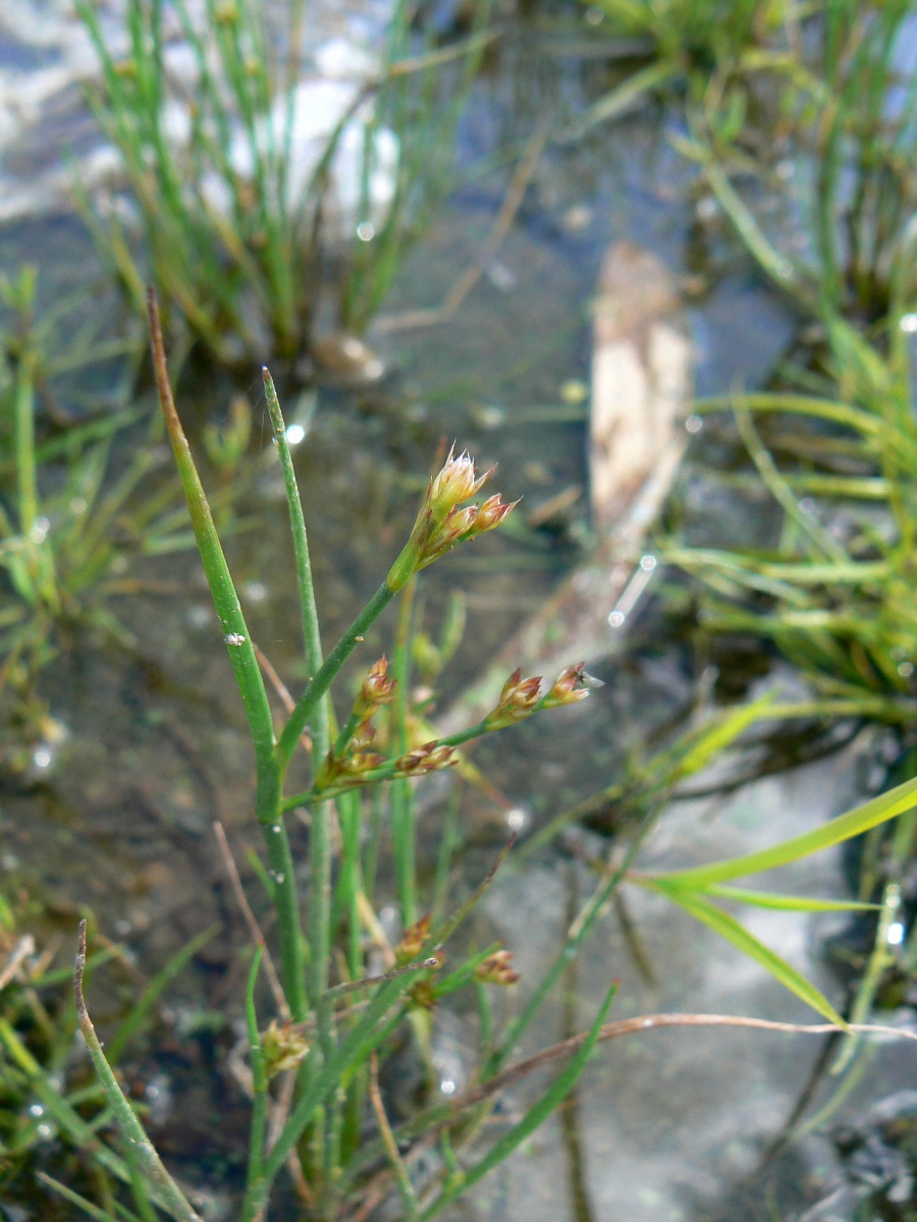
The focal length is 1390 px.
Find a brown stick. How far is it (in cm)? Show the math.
Pixel: (252, 922)
Edges: (215, 821), (288, 1019)
Span in the image = √((288 - 215)² + (1019 - 821)²) = 211 px
Real span ≈ 1.8 cm
Distance from the camera = focal length × real span / span in the image = 1390 × 1.8 / 211 = 11.9 cm
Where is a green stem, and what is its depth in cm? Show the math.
Pixel: (246, 680)
Edges: (153, 294), (305, 1013)
Span in the image = √((305 - 153)² + (1013 - 294)²) = 735 px
Real span ≈ 4.7 cm
Distance from the camera = focal length × real span / span in the image = 1390 × 4.7 / 735 = 8.9 cm
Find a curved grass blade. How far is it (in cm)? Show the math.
Pixel: (750, 948)
Edges: (654, 880), (845, 1024)
Span in the image = √((845 - 654)² + (1024 - 880)²) = 239 px
Real span ≈ 1.9 cm
Distance from the camera = focal length × real span / span in the image = 1390 × 1.9 / 239 = 11.1 cm
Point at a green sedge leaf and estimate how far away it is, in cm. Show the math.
Pixel: (787, 900)
Edges: (703, 891), (879, 906)
Span in the image = √((879 - 703)² + (906 - 891)²) = 177 px
Real span ≈ 1.3 cm
Distance from the camera = focal length × real span / span in the image = 1390 × 1.3 / 177 = 10.2 cm
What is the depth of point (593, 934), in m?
0.156
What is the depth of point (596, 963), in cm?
15.3
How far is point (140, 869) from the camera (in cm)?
15.6
